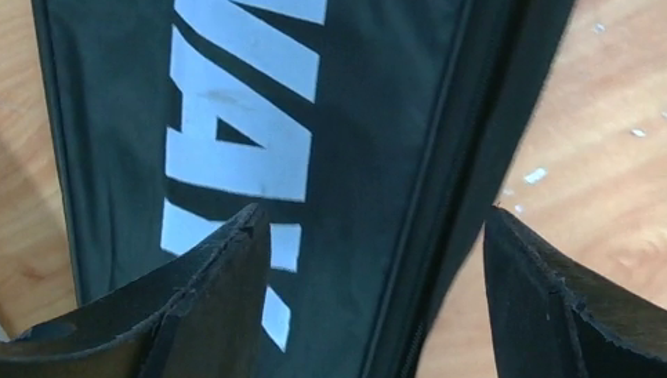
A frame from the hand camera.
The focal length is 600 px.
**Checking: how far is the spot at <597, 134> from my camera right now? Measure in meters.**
Somewhere near 0.197 m.

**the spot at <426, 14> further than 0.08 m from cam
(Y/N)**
Y

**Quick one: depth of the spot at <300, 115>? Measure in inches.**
Around 7.4 in.

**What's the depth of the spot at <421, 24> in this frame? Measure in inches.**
7.0 in from the camera.

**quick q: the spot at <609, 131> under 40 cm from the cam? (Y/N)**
Y

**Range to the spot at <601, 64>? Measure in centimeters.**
The depth is 18.8 cm.

